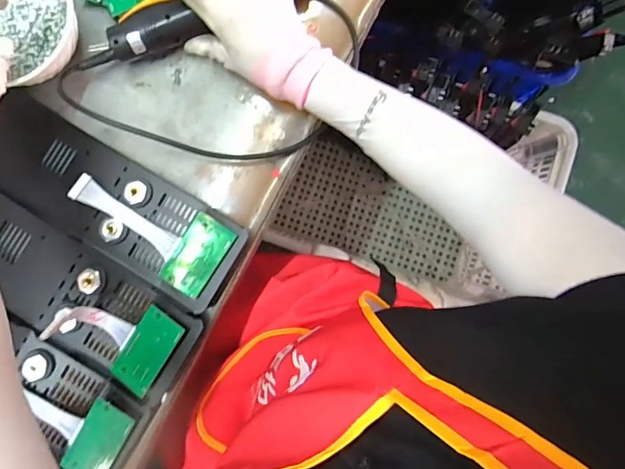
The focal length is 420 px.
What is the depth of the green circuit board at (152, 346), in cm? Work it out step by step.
Opposite edges: (169, 316), (123, 386)
Real size ≈ 8.1 cm
Size in pixels = sqrt((169 - 123)^2 + (386 - 316)^2) = 84 px
Distance from the camera = focal length * real size / size in pixels = 420 * 8.1 / 84 = 40.5 cm
